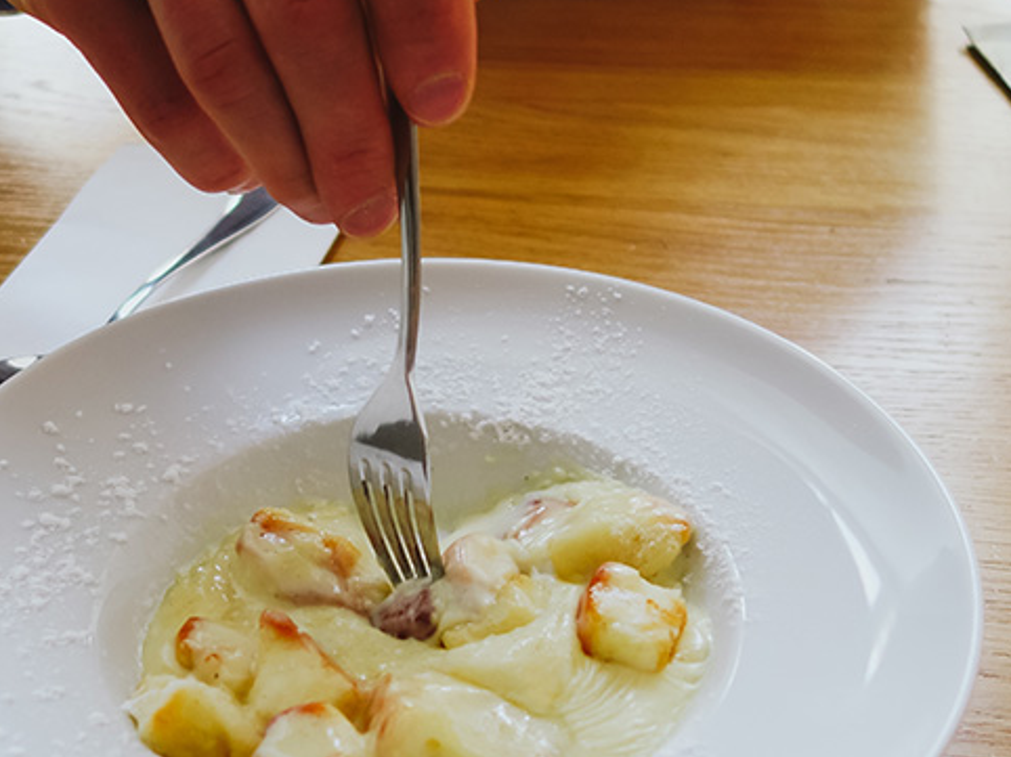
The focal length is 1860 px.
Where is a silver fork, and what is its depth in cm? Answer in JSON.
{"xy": [399, 414], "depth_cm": 45.8}
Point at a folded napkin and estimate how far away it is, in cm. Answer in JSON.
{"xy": [89, 284], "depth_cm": 57.4}
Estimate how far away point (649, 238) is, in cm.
59.3
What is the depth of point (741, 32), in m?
0.71
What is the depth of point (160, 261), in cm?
58.6
